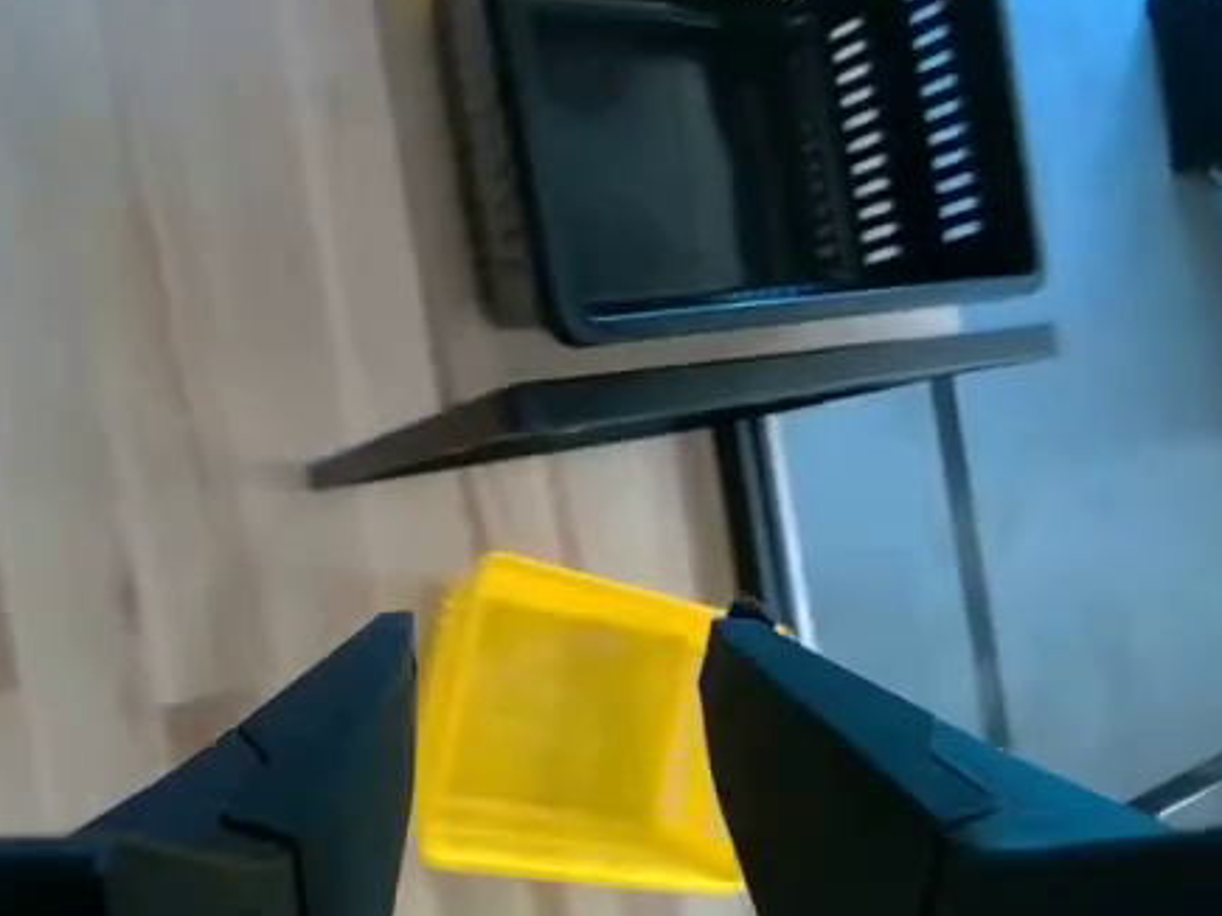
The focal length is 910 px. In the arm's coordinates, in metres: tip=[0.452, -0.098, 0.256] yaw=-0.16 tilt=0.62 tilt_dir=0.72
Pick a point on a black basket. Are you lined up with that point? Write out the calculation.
Black basket: pixel (740, 139)
Spot straight below the gripper: (226, 604)
Gap right in the picture: about 0.128 m
Gap up in the picture: about 0.145 m
Picture right, in the arm's axes = (cos(yaw), sin(yaw)) = (cos(-0.16), sin(-0.16)) = (0.987, -0.159)
Picture up, in the arm's axes = (-sin(yaw), cos(yaw)) = (0.159, 0.987)
Move = gap right * picture right + gap up * picture up = 0.128 * (0.987, -0.159) + 0.145 * (0.159, 0.987) = (0.149, 0.123) m
Goal = tip + move = (0.452, -0.098) + (0.149, 0.123) = (0.601, 0.025) m
Length of the move = sqrt(0.149^2 + 0.123^2) = 0.193 m
Lined up (within 0.02 m)? 0.193 >= 0.02, so no
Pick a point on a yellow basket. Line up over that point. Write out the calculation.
Yellow basket: pixel (566, 779)
Spot straight below the gripper: (226, 604)
Gap right in the picture: about 0.150 m
Gap up in the picture: about -0.078 m
Picture right, in the arm's axes = (cos(yaw), sin(yaw)) = (cos(-0.16), sin(-0.16)) = (0.987, -0.159)
Picture up, in the arm's axes = (-sin(yaw), cos(yaw)) = (0.159, 0.987)
Move = gap right * picture right + gap up * picture up = 0.150 * (0.987, -0.159) + (-0.078) * (0.159, 0.987) = (0.136, -0.101) m
Goal = tip + move = (0.452, -0.098) + (0.136, -0.101) = (0.588, -0.199) m
Length of the move = sqrt(0.136^2 + (-0.101)^2) = 0.169 m
Lined up before the move (within 0.02 m)? 0.169 >= 0.02, so no
